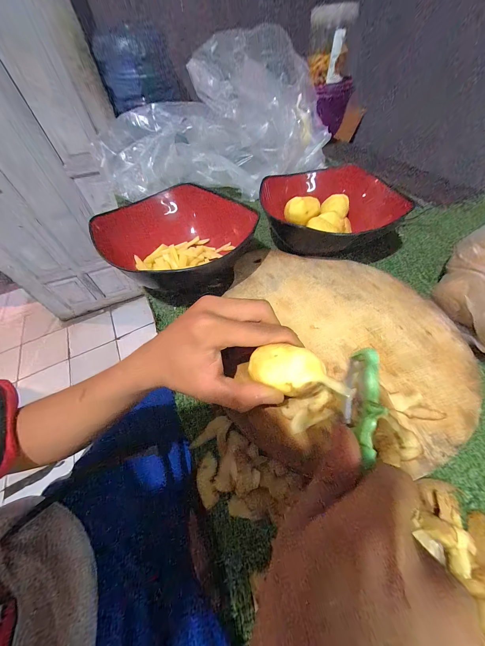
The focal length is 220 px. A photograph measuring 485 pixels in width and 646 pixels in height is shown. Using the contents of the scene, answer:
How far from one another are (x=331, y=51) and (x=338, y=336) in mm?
592

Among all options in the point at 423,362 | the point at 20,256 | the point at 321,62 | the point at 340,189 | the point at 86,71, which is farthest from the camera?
the point at 20,256

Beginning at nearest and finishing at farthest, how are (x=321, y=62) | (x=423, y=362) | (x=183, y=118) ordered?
(x=423, y=362)
(x=183, y=118)
(x=321, y=62)

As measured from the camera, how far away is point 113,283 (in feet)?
4.988

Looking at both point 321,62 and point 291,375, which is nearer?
point 291,375

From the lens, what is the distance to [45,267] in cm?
129.8

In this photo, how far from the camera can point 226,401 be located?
0.516ft

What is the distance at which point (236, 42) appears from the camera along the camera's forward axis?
14.53 inches

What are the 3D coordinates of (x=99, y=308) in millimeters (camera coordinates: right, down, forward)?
(-1043, -105, 1622)

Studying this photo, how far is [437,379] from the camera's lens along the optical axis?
0.182 m

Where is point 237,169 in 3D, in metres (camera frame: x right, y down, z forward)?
(-0.009, -0.306, 0.442)

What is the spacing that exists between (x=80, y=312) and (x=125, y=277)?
44.2cm

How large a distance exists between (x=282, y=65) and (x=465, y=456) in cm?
62.3

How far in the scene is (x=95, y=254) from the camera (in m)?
1.343

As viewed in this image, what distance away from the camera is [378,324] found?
0.714ft

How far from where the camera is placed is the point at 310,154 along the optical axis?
0.426m

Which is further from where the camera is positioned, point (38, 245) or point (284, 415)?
point (38, 245)

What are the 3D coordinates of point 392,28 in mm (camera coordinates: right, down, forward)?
(300, -591, 444)

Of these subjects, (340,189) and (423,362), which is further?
(340,189)

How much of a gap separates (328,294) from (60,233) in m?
1.580

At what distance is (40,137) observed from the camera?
39.03 inches

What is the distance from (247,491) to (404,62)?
0.854m

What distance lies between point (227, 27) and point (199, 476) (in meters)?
0.597
